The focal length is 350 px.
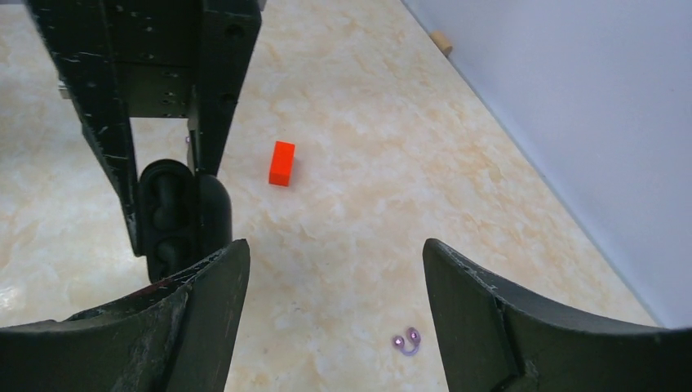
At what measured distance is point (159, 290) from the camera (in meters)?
0.090

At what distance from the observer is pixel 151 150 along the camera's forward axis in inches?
16.61

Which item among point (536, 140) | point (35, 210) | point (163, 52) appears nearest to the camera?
point (163, 52)

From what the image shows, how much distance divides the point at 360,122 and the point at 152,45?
0.399m

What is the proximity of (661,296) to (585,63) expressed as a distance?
13.55 inches

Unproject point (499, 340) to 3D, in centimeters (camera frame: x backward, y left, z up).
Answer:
(-7.8, -3.4, -3.2)

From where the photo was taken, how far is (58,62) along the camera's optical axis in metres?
0.122

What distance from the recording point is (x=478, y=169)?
1.772 ft

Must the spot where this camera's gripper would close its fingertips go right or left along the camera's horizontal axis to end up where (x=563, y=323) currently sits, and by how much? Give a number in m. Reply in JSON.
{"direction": "right", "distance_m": 0.044}

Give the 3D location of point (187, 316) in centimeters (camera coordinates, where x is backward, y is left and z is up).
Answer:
(-8.8, 4.0, -2.9)

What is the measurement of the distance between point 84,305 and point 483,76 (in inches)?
26.80

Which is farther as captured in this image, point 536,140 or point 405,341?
point 536,140

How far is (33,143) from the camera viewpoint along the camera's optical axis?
0.391 metres

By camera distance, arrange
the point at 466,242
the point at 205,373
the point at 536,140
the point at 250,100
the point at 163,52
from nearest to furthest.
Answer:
the point at 205,373 < the point at 163,52 < the point at 466,242 < the point at 250,100 < the point at 536,140

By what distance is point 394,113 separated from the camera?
55.8cm

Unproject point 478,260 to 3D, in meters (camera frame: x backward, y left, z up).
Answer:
(-0.454, -0.170, -0.080)

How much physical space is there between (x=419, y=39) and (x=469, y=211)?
1.254ft

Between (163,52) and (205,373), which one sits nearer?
(205,373)

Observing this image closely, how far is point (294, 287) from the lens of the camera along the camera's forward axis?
14.93 inches

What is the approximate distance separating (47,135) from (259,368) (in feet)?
1.170

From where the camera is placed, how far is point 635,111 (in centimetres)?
46.0

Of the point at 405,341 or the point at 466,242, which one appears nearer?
the point at 405,341

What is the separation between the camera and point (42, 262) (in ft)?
1.094

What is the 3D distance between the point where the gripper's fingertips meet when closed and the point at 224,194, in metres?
0.057

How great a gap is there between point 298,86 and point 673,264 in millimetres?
577

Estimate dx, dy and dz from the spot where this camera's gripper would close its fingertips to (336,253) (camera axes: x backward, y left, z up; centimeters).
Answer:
(-26.3, 0.7, -4.4)

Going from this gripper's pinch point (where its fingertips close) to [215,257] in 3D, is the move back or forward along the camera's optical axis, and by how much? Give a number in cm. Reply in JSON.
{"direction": "back", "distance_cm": 3.4}
